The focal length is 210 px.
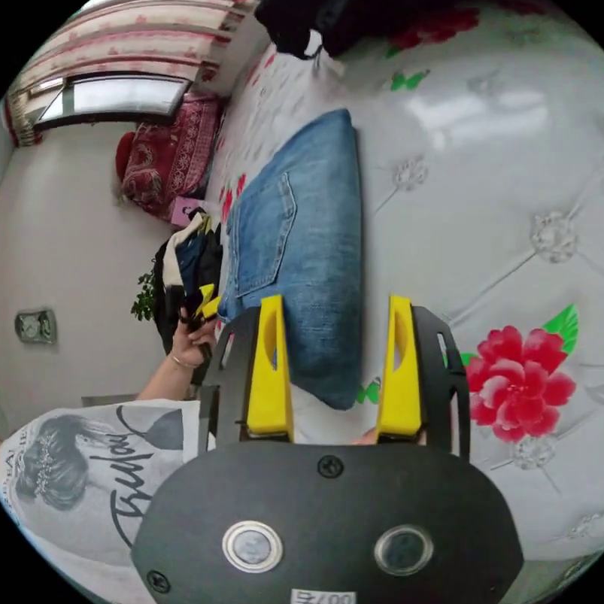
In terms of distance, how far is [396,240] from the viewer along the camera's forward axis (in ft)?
0.506

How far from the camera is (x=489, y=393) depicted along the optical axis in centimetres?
9.2

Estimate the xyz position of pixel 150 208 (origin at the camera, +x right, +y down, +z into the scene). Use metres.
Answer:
(-1.246, -0.745, 1.385)

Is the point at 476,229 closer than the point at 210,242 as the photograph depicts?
Yes

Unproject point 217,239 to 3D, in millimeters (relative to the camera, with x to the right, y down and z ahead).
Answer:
(-314, -228, 735)

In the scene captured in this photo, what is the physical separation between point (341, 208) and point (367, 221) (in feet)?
0.124

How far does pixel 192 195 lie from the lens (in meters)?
1.266

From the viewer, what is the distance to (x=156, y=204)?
4.348 ft

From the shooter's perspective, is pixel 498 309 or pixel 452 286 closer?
pixel 498 309

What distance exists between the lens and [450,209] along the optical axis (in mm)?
116

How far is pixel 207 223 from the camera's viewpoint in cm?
94.0

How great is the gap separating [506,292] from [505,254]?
0.076 feet

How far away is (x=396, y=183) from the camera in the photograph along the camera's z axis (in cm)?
15.2

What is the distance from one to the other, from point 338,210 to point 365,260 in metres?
0.052

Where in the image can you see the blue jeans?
(303, 236)

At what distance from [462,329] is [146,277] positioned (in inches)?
65.95

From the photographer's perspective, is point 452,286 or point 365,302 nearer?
point 452,286

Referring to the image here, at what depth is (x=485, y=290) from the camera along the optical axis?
9.9 centimetres

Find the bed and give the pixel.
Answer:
(502, 183)
